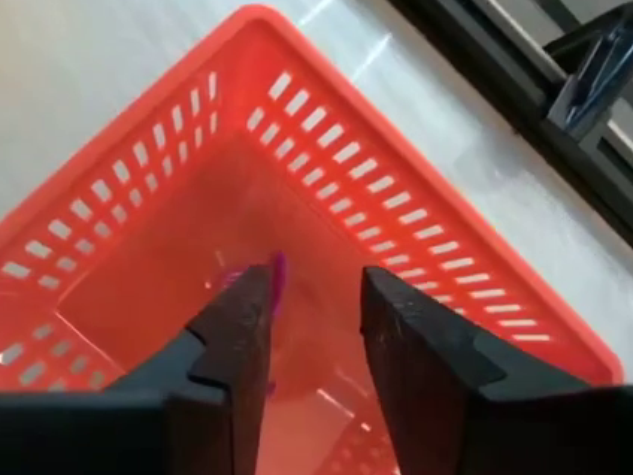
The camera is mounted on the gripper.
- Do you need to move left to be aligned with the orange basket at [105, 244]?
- Yes
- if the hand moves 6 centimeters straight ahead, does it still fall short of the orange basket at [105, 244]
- No
